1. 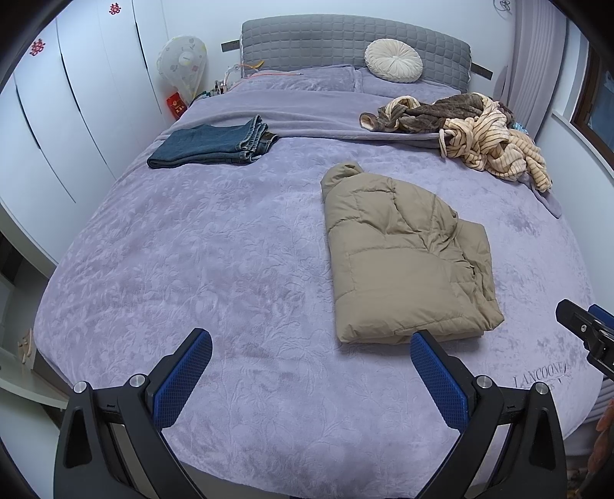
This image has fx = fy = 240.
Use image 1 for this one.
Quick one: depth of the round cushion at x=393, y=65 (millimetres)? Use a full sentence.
The distance between the camera and the round cushion at x=393, y=65 comes out to 972 millimeters.
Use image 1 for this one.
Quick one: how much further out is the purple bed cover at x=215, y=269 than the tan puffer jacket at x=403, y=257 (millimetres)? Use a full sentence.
The distance from the camera to the purple bed cover at x=215, y=269 exceeds that to the tan puffer jacket at x=403, y=257 by 104 millimeters.
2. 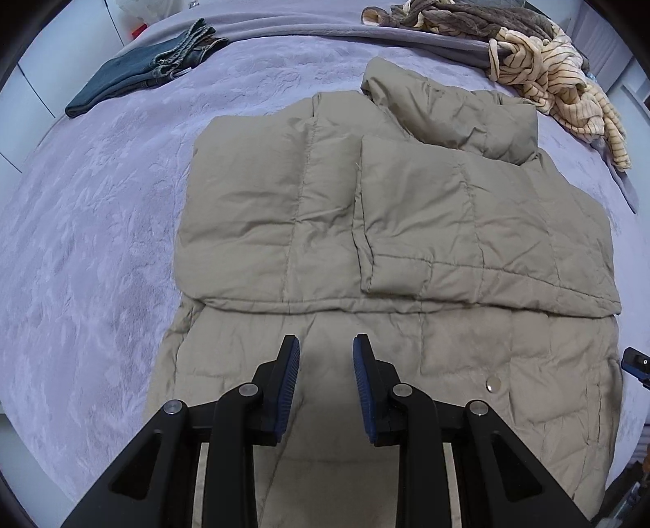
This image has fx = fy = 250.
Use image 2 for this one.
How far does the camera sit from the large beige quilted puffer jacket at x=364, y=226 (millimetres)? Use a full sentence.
The distance from the camera to the large beige quilted puffer jacket at x=364, y=226 is 183 millimeters.
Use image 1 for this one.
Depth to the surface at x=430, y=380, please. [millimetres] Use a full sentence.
Relative to the camera, the surface at x=430, y=380 sits at a depth of 85 millimeters.
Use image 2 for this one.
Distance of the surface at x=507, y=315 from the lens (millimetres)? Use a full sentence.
From where the picture was taken, the surface at x=507, y=315 is about 170 millimeters away.
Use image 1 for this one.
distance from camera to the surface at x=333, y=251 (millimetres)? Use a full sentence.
The surface at x=333, y=251 has a depth from the camera of 387 millimeters.
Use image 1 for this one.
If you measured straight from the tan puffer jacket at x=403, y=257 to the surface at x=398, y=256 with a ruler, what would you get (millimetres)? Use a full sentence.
Measured point to point, the tan puffer jacket at x=403, y=257 and the surface at x=398, y=256 are 8 millimeters apart.
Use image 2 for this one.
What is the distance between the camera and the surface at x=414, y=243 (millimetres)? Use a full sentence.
Relative to the camera, the surface at x=414, y=243 sits at a depth of 178 millimeters.
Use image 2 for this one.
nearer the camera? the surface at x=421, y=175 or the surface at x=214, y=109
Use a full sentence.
Measured from the camera, the closer of the surface at x=421, y=175 and the surface at x=214, y=109 is the surface at x=421, y=175.
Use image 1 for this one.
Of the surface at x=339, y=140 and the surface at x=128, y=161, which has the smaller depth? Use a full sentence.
Of the surface at x=339, y=140 and the surface at x=128, y=161, the lower depth value goes to the surface at x=339, y=140.
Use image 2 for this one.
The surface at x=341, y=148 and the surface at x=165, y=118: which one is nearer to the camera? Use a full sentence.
Out of the surface at x=341, y=148 and the surface at x=165, y=118, closest to the camera is the surface at x=341, y=148.
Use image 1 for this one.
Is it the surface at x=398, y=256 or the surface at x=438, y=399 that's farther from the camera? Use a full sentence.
Of the pair the surface at x=398, y=256 and the surface at x=438, y=399, the one farther out is the surface at x=398, y=256.
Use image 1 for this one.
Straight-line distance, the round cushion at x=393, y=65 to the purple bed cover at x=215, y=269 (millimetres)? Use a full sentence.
Going straight from the round cushion at x=393, y=65 to the purple bed cover at x=215, y=269 covers 1454 millimeters.
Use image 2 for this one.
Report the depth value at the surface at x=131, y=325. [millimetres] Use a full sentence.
The surface at x=131, y=325 sits 178 millimeters from the camera.
